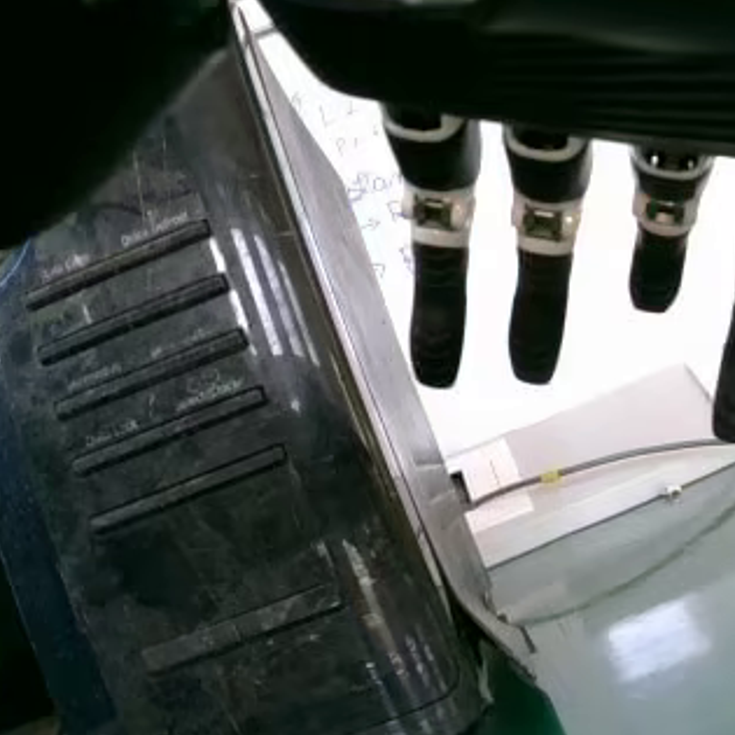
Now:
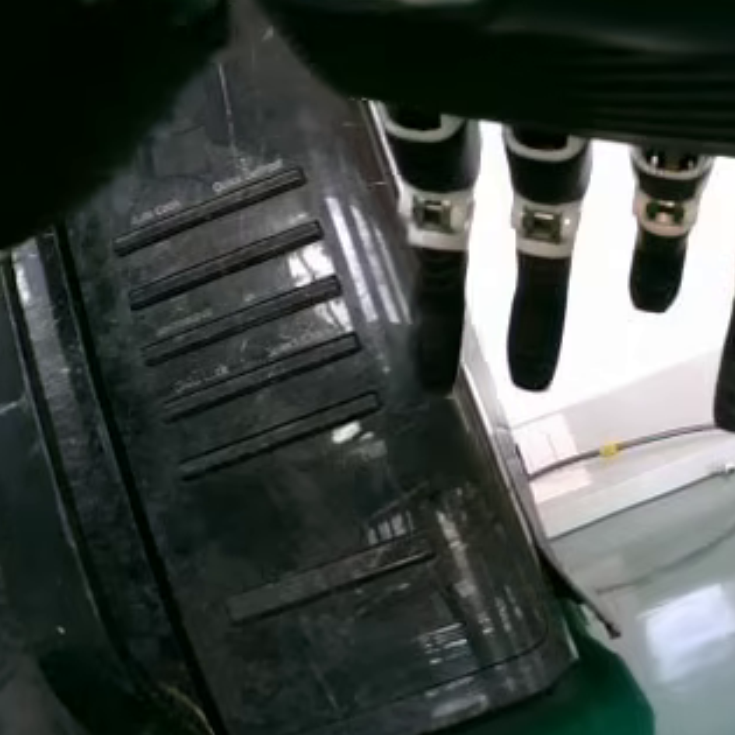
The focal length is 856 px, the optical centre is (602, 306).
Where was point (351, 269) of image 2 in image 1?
[262, 319]
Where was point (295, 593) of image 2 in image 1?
[208, 644]
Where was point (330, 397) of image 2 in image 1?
[237, 450]
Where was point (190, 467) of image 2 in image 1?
[103, 520]
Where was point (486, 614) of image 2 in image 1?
[400, 657]
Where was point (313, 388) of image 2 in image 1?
[221, 441]
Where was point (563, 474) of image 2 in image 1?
[505, 501]
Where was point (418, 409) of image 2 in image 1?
[323, 460]
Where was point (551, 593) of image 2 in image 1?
[463, 639]
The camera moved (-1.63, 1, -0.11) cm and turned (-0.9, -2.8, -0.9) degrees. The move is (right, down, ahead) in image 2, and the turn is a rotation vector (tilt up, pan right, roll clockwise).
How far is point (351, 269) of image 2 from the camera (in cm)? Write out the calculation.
In image 1: (262, 319)
Lens distortion: too large to triangulate
Depth ≈ 24.4 cm
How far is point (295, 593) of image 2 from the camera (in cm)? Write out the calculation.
In image 1: (208, 644)
Lens distortion: too large to triangulate
Depth ≈ 22.3 cm
